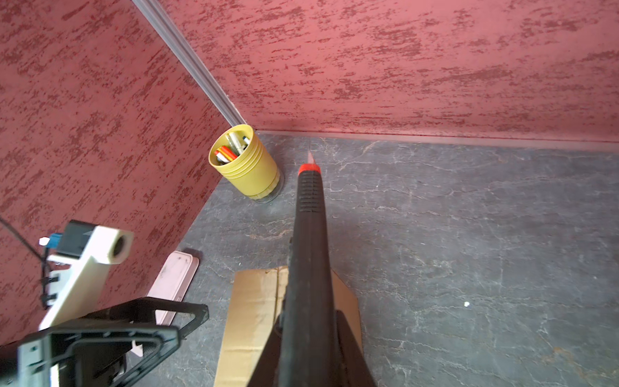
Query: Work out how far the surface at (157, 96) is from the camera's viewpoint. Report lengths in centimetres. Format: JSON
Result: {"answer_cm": 61.5}
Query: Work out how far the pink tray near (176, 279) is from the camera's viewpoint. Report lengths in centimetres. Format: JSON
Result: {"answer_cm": 55.0}
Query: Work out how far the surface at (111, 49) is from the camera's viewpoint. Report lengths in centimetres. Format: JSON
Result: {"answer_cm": 52.6}
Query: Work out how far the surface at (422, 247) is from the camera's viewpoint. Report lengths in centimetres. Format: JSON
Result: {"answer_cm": 40.3}
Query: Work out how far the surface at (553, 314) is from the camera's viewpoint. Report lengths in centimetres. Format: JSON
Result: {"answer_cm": 30.1}
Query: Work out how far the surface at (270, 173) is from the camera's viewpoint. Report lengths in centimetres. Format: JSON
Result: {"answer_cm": 55.4}
